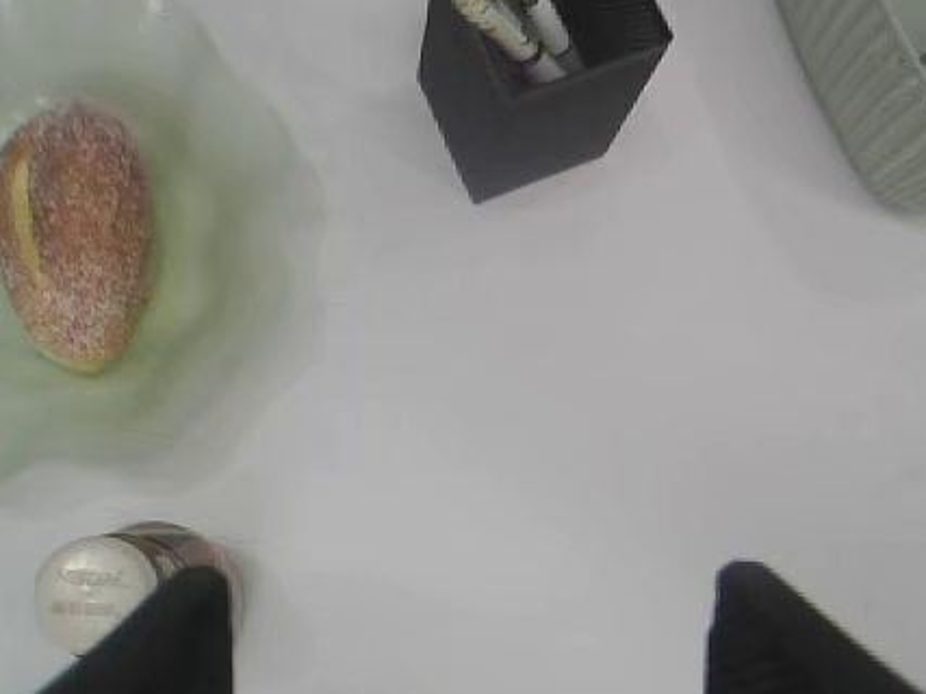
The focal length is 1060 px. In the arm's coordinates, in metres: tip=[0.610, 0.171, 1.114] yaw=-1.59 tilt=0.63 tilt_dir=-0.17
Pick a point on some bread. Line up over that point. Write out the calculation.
Bread: pixel (68, 183)
Where the gripper would land: (371, 636)
Error right in the image ≈ -0.126 m
Error up in the image ≈ 0.173 m
Image right, in the arm's axes = (cos(yaw), sin(yaw)) = (cos(-1.59), sin(-1.59)) = (-0.019, -1.000)
Image up, in the arm's axes = (-sin(yaw), cos(yaw)) = (1.000, -0.019)
Move = error right × image right + error up × image up = -0.126 × (-0.019, -1.000) + 0.173 × (1.000, -0.019) = (0.175, 0.123) m
New position = tip + move = (0.610, 0.171) + (0.175, 0.123) = (0.785, 0.294) m
Length of the move = √(0.175² + 0.123²) = 0.214 m
Lined up before the move (within 0.02 m)? 0.214 ≥ 0.02, so no
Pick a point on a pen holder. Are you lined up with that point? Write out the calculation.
Pen holder: pixel (517, 133)
Where the gripper would land: (371, 636)
Error right in the image ≈ 0.051 m
Error up in the image ≈ 0.201 m
Image right, in the arm's axes = (cos(yaw), sin(yaw)) = (cos(-1.59), sin(-1.59)) = (-0.019, -1.000)
Image up, in the arm's axes = (-sin(yaw), cos(yaw)) = (1.000, -0.019)
Move = error right × image right + error up × image up = 0.051 × (-0.019, -1.000) + 0.201 × (1.000, -0.019) = (0.200, -0.055) m
New position = tip + move = (0.610, 0.171) + (0.200, -0.055) = (0.810, 0.116) m
Length of the move = √(0.200² + (-0.055)²) = 0.207 m
Lined up (within 0.02 m)? 0.207 ≥ 0.02, so no
